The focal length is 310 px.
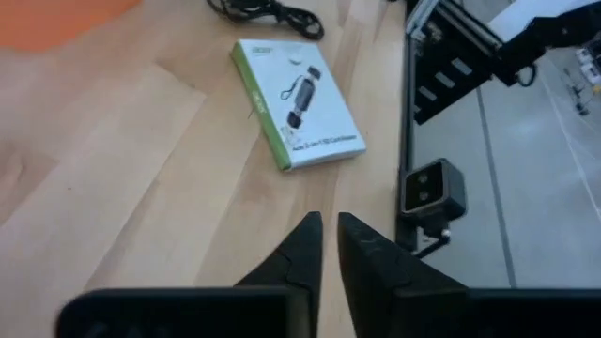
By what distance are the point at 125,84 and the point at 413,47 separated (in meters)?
0.40

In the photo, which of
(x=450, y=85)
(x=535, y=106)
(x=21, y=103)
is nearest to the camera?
(x=21, y=103)

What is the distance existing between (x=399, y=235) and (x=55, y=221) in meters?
0.24

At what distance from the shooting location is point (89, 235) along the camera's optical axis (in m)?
0.15

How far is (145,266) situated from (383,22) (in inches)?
17.31

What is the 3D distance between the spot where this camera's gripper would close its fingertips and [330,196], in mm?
139

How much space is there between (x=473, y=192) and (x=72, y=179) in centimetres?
209.4

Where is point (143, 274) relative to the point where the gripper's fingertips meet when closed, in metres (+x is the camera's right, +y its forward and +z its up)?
(-0.093, 0.046, -0.034)

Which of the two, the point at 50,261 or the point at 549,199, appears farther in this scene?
the point at 549,199

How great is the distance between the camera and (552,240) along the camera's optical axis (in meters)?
2.13

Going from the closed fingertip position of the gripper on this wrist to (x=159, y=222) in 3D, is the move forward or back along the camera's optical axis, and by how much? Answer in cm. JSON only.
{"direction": "forward", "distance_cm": 6.1}

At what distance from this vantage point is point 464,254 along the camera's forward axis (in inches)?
60.98

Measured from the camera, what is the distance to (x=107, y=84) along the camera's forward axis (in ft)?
0.62

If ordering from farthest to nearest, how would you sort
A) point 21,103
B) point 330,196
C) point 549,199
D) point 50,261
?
point 549,199
point 330,196
point 21,103
point 50,261

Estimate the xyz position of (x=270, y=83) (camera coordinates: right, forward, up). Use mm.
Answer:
(-27, 251, 73)

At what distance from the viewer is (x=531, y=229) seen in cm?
202.8

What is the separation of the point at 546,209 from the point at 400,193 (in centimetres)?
270.2

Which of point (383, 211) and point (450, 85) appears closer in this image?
point (383, 211)

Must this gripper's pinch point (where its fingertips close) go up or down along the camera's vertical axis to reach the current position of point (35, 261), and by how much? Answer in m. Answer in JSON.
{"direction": "down", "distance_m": 0.021}

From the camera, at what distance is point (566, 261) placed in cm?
208.4

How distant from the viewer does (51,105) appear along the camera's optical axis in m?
0.17

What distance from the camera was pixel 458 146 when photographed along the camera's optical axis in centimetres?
202.9

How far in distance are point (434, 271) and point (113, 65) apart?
221 millimetres

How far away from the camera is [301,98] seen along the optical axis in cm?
26.2

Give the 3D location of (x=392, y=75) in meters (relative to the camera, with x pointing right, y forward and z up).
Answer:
(0.113, 0.382, 0.121)

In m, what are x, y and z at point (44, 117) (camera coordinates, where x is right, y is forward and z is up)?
(-0.140, 0.162, 0.029)
